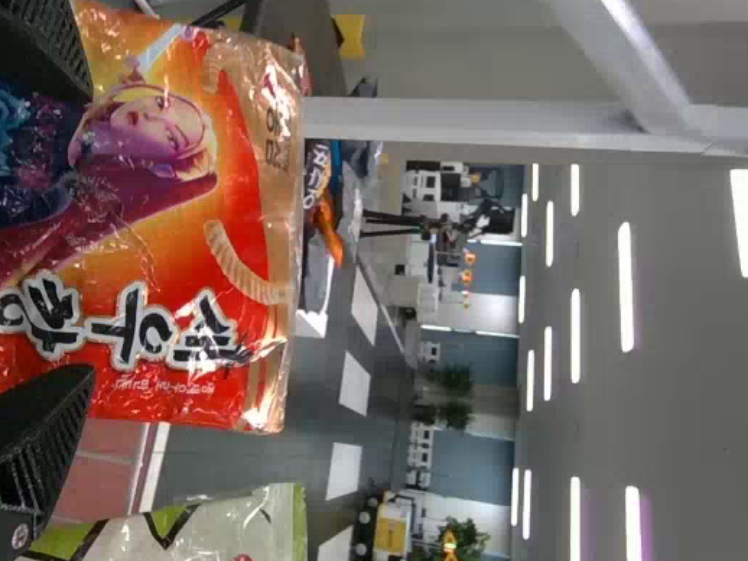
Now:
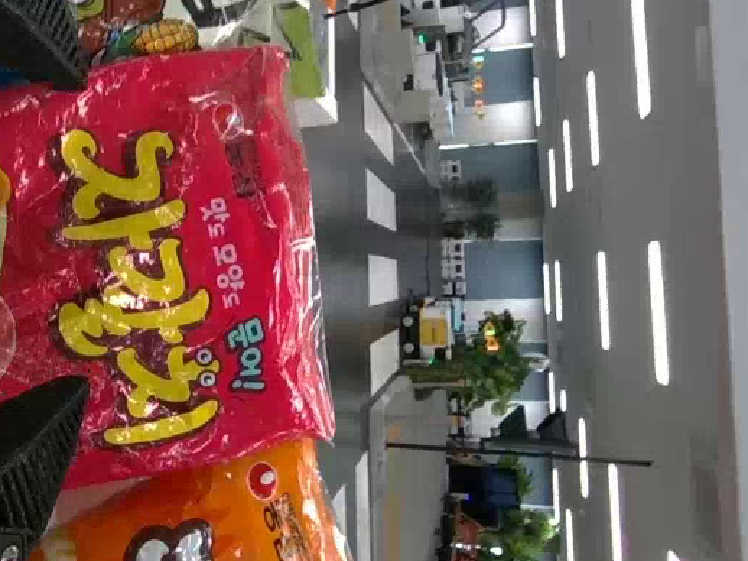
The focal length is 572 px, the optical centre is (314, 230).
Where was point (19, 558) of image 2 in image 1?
on the gripper
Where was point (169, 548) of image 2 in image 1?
out of view
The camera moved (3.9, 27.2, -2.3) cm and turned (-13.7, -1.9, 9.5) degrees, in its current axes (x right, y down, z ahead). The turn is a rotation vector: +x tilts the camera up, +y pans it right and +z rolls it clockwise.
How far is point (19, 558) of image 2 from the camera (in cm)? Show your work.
Same point in image 1: it moves with the camera, so can't triangulate
Estimated depth ≈ 10.1 cm
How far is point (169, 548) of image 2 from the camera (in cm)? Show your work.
Same point in image 1: out of view, so can't triangulate
Estimated depth ≈ 22.7 cm
